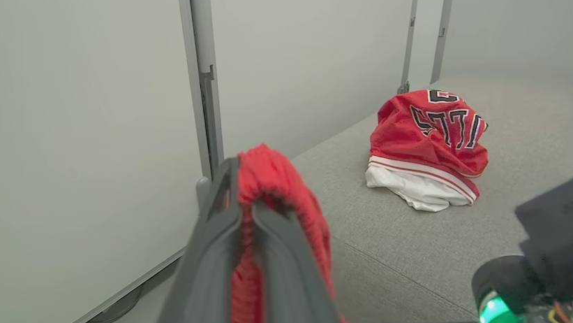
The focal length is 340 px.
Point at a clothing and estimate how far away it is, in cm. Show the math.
Location: (427, 152)
Edges: (421, 209), (437, 90)
Apparent size = √((437 − 421)² + (209 − 90)²) = 120 px
Real size ≈ 18.0 cm
Depth = focal length × real size ÷ apparent size = 340 × 18.0 ÷ 120 = 51.0 cm
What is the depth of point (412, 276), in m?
0.401
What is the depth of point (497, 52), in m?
1.209
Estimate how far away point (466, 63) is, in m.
1.309
